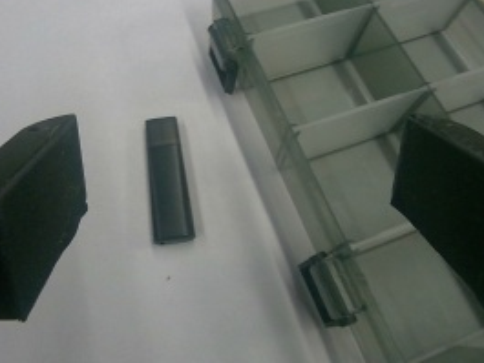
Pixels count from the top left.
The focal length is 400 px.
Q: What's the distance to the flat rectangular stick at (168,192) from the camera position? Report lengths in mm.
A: It's about 178 mm away.
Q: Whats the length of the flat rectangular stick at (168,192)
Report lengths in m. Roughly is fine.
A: It measures roughly 0.06 m.
